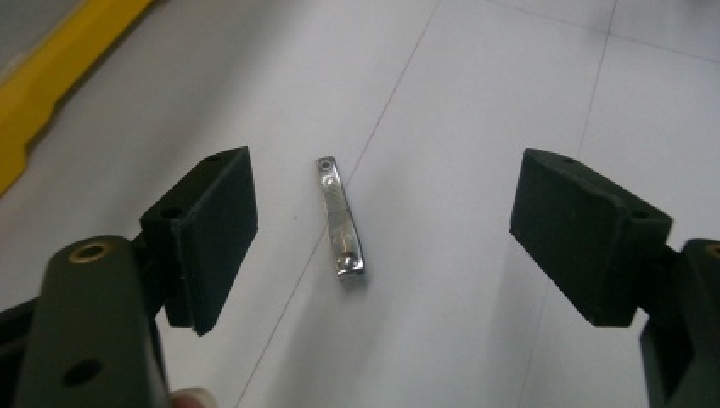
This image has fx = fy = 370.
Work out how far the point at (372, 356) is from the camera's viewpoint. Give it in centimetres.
13.7 cm
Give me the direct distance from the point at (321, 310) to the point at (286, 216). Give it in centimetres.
4.3 cm
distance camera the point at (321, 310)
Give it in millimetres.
144 mm
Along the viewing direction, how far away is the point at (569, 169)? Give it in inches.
3.6 in
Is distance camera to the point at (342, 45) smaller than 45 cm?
yep
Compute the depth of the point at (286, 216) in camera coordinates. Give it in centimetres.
16.0 cm
